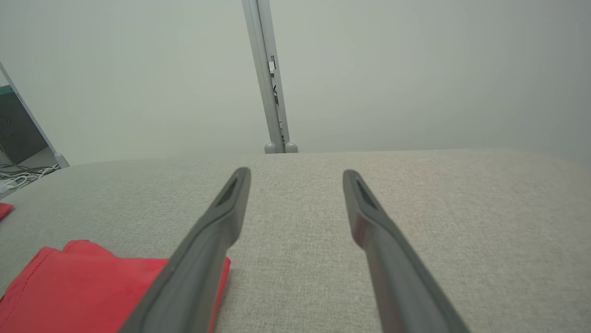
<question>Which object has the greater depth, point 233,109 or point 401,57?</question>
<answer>Point 233,109</answer>
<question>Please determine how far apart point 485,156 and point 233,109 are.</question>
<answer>Roughly 638 millimetres</answer>
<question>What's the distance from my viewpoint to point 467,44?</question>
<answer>Roughly 522 millimetres</answer>
